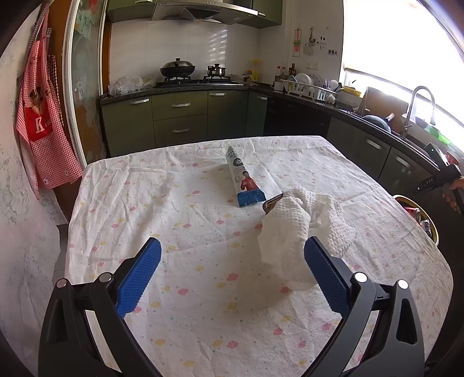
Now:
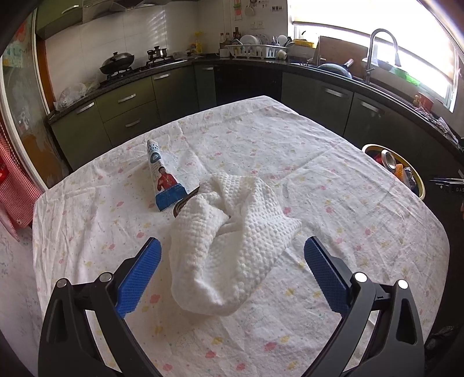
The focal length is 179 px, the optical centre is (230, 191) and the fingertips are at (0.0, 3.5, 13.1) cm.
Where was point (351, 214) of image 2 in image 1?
[383, 241]
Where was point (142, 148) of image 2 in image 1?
[218, 152]
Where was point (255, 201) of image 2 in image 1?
[332, 208]
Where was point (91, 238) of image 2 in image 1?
[162, 213]
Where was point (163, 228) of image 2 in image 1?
[243, 220]
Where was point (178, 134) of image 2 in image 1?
[251, 149]
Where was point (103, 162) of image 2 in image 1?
[178, 152]
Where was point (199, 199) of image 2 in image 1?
[292, 200]
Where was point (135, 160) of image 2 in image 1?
[211, 160]
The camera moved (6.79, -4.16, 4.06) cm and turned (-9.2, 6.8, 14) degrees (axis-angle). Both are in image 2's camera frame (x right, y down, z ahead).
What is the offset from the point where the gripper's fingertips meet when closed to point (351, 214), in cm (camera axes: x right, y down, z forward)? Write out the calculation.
In image 1: (383, 241)
Lens distortion: significant, but it mostly cancels in the depth
With the camera's turn undone = (383, 241) rotated by (9.2, -6.8, -14) degrees = (351, 177)
Shift in y = 177 − 214 = -37 px
Pixels from centre = 177 − 191 = -14 px
Depth = (focal length × move down − pixels from centre × move ahead) ÷ shift = (179 × (-4.16) − (-14) × 4.06) ÷ (-37) = (-744.64 − (-56.84)) ÷ (-37) = -687.8 ÷ (-37) = 18.6 cm
Right of the camera ≈ 15.3 cm
Down from the camera ≈ 2.9 cm
Offset = (right, down, depth) − fingertips = (15.3, 2.9, 18.6) − (0.0, 3.5, 13.1) = (15.3, -0.6, 5.5) cm
Between the fingers? no
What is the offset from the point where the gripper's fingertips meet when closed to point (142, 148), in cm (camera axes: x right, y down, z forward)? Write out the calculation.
In image 1: (218, 152)
Lens distortion: too large to triangulate
Estimated depth ≈ 28.2 cm
Right of the camera ≈ -15.5 cm
Down from the camera ≈ -7.5 cm
Offset = (right, down, depth) − fingertips = (-15.5, -7.5, 28.2) − (0.0, 3.5, 13.1) = (-15.5, -11.0, 15.1) cm
Between the fingers? no
